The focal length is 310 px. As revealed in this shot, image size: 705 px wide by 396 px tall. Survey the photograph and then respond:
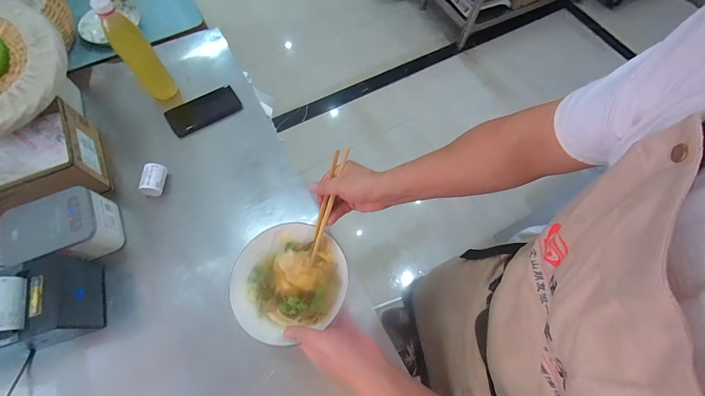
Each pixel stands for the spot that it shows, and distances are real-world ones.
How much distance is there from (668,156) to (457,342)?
488 millimetres

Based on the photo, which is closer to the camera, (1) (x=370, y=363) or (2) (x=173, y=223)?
(1) (x=370, y=363)

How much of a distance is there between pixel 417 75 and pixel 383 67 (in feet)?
1.654

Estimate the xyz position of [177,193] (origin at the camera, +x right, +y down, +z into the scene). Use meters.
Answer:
(-0.373, -0.009, 0.649)

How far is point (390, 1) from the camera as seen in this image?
2.133 metres

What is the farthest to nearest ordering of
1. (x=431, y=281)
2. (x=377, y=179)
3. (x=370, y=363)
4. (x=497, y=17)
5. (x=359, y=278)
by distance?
(x=497, y=17)
(x=359, y=278)
(x=431, y=281)
(x=377, y=179)
(x=370, y=363)

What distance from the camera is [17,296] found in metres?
0.466

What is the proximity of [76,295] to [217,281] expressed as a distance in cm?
22.3

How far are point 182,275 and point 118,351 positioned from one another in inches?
6.06

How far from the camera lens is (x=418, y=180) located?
45.1 cm

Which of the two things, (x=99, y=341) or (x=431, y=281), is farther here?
(x=431, y=281)

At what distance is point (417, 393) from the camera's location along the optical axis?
379 mm

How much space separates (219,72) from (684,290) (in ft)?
2.922

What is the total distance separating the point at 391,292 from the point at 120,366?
44.73 inches

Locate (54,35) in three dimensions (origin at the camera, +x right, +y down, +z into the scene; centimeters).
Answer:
(-58.4, -31.7, 59.7)

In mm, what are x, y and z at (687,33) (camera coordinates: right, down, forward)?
(252, -124, 229)

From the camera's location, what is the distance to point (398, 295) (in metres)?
1.470

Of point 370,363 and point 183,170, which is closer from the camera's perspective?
point 370,363

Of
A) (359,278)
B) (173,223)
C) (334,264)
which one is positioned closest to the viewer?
(334,264)

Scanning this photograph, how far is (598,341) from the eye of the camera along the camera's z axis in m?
0.218

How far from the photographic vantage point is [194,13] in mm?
844

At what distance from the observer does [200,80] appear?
0.765 meters

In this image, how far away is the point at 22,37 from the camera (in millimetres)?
585
